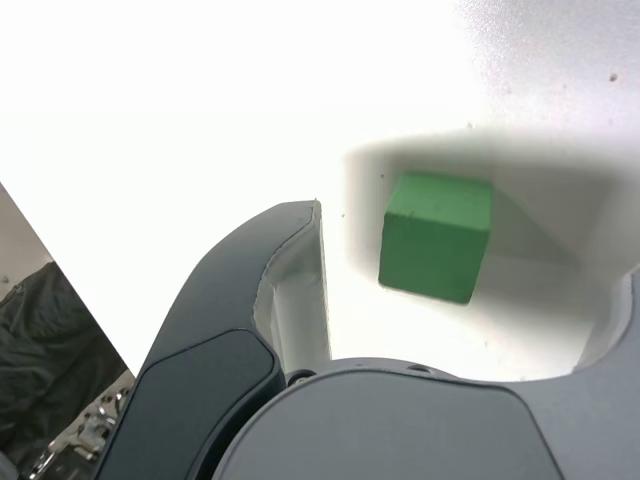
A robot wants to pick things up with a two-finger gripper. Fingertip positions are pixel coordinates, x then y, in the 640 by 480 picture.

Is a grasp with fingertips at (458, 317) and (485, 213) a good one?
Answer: No

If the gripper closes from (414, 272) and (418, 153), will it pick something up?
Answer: Yes

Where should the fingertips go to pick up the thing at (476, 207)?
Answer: [[373, 211], [509, 237]]

